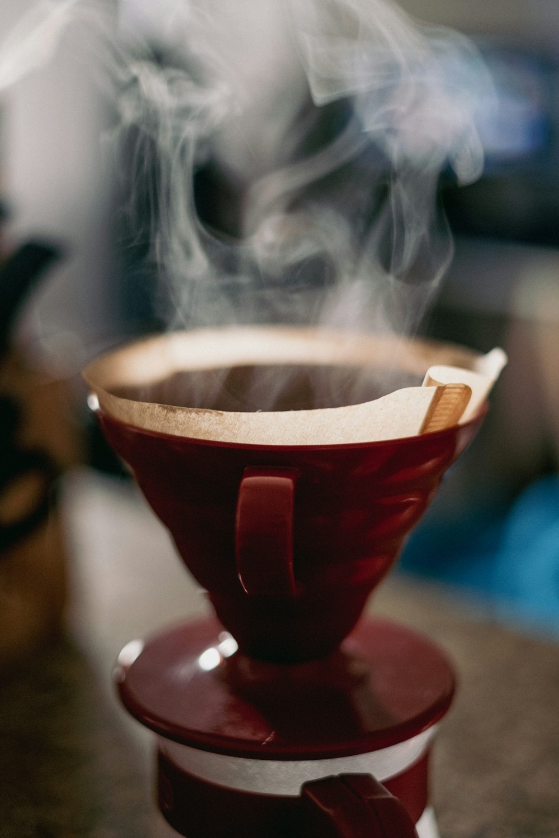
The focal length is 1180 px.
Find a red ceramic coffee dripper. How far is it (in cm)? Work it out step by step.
Location: (276, 508)
Opposite edges: (102, 424), (391, 565)
Span in the image = sqrt((391 - 102)^2 + (565 - 424)^2) = 322 px
Real span ≈ 9.0 cm
Distance from the camera = focal length * real span / span in the image = 1180 * 9.0 / 322 = 33.0 cm
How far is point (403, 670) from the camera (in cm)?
37.1
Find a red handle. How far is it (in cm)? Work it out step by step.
Location: (265, 531)
Opposite edges: (265, 467), (265, 593)
Span in the image = 593 - 467 = 126 px
Real span ≈ 3.3 cm
Distance from the camera = focal length * real span / span in the image = 1180 * 3.3 / 126 = 30.9 cm
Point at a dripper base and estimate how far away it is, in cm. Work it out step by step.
Location: (287, 695)
Opposite edges: (118, 688), (453, 693)
Span in the image = sqrt((453 - 118)^2 + (693 - 688)^2) = 335 px
Real span ≈ 10.1 cm
Distance from the camera = focal length * real span / span in the image = 1180 * 10.1 / 335 = 35.6 cm
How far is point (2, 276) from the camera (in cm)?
48.6
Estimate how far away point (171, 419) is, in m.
0.328
